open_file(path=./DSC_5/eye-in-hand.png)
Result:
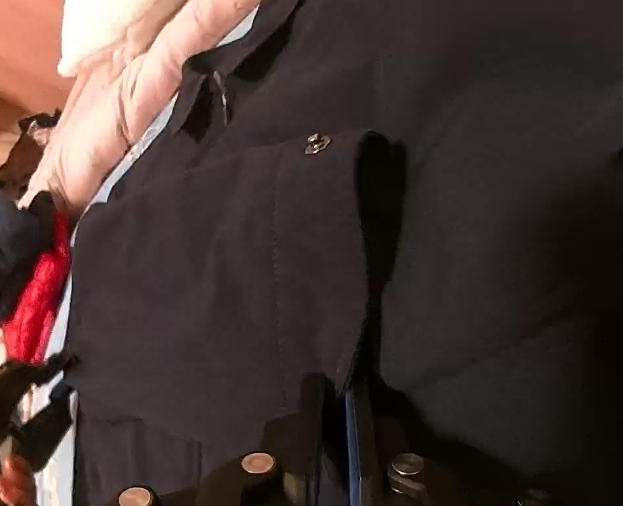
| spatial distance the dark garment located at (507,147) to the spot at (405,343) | 6.1 centimeters |
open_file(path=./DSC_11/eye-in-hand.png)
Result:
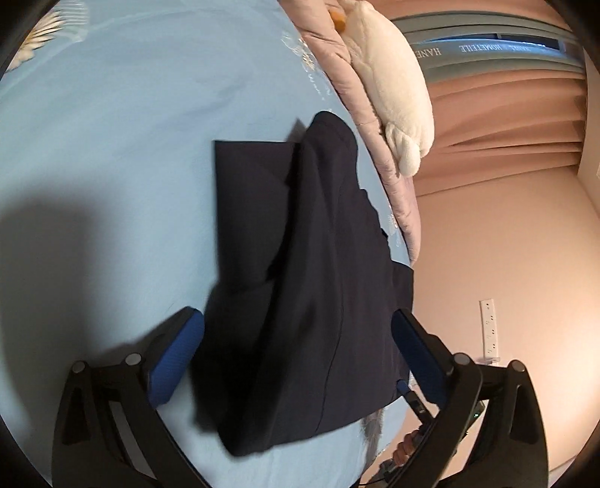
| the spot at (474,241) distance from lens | 112.3 centimeters |
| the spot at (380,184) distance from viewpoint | 63.5 centimeters |
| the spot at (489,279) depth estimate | 98.2 centimeters |
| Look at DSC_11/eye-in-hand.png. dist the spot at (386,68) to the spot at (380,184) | 34.1 centimeters |
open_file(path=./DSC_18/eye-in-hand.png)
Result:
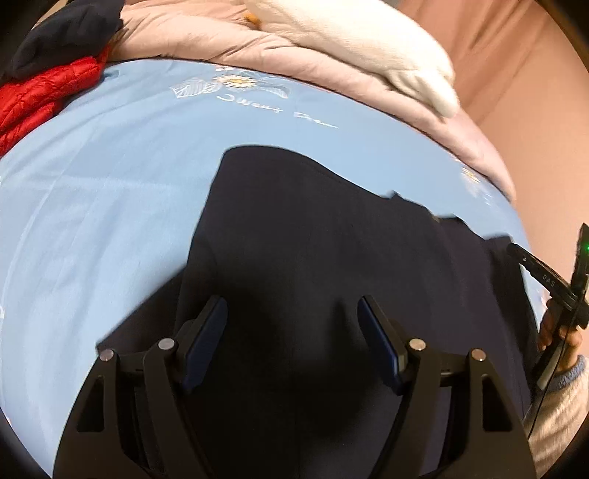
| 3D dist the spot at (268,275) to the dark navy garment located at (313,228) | 5.0 centimeters |
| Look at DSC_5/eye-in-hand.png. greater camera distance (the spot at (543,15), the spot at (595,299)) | the spot at (543,15) |
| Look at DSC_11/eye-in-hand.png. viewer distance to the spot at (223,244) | 12.4 centimeters |
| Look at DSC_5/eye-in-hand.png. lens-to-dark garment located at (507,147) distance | 9.6 centimeters |
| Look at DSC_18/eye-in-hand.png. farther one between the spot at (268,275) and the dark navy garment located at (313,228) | the dark navy garment located at (313,228) |
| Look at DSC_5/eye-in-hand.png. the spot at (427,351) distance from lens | 10.1 centimeters |
